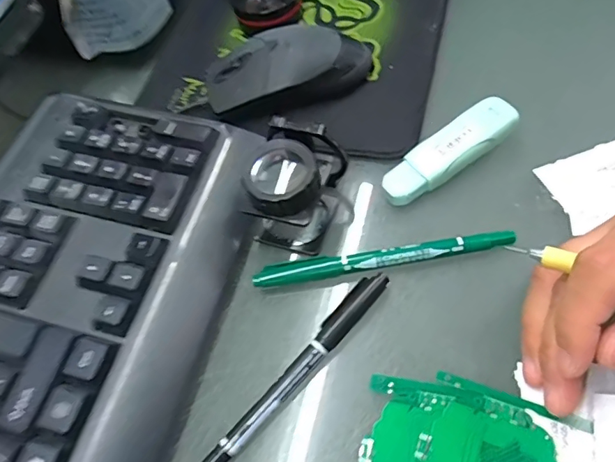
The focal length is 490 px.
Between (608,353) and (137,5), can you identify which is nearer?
(608,353)

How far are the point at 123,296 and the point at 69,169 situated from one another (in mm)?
93

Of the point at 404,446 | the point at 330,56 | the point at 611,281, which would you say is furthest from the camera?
the point at 330,56

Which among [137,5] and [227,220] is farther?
[137,5]

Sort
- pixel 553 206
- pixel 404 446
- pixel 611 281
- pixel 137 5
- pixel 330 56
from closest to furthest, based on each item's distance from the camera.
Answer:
pixel 611 281
pixel 404 446
pixel 553 206
pixel 330 56
pixel 137 5

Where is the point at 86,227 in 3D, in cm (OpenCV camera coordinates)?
(-12.3, -0.2, 27.3)

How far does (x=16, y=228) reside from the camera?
27.2 centimetres

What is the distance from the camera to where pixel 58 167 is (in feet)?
0.957

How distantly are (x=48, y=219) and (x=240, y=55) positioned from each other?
160mm

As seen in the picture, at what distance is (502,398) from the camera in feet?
0.720

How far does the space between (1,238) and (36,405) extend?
98 mm

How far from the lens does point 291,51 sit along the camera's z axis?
1.039ft

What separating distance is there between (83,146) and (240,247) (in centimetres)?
11.5

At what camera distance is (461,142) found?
0.924 feet

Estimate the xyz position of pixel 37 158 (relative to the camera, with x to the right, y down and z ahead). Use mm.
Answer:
(-164, -44, 298)

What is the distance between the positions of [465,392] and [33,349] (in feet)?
0.676

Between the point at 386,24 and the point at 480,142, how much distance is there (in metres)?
0.145

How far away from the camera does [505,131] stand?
0.913ft

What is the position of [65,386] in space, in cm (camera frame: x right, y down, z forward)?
(-11.3, 7.2, 22.8)

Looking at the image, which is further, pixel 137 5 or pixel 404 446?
pixel 137 5

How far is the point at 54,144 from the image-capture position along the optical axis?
30.2 centimetres

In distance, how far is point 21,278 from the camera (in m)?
0.259

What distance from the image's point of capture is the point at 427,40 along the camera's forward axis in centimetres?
35.3
